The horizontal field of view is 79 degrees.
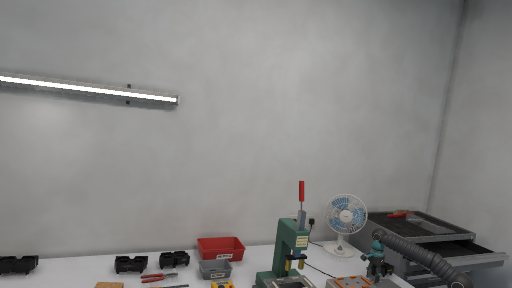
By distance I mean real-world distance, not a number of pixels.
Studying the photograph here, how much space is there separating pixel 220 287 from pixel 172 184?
628mm

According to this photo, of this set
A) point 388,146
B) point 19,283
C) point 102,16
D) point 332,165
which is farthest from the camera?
point 388,146

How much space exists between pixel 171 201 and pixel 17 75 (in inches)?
37.15

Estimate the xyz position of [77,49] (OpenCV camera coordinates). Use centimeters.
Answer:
(-85.9, -45.5, 149.0)

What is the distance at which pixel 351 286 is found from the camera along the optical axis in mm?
1525

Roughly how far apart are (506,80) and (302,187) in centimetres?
171.7

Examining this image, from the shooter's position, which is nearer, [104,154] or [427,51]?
[104,154]

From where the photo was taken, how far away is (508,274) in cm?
201.2

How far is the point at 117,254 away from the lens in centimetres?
167.1

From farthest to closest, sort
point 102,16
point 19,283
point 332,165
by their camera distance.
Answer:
1. point 332,165
2. point 102,16
3. point 19,283

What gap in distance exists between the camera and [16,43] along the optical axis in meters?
1.398

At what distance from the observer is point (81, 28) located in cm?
148.4

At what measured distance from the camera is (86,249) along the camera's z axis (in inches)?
64.18

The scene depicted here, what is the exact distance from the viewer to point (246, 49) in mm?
1807

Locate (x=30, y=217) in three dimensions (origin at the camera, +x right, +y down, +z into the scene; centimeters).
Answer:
(-110.2, 35.9, 151.3)

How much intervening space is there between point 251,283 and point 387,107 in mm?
1559

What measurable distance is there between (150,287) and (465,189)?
2248 millimetres

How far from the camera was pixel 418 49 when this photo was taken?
2.306m

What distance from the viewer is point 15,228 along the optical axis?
1496 millimetres

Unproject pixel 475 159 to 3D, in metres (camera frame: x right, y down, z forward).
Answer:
(1.596, 0.113, 2.252)

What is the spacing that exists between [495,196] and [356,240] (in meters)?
0.980

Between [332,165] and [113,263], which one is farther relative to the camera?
[332,165]

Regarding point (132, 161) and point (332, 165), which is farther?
point (332, 165)
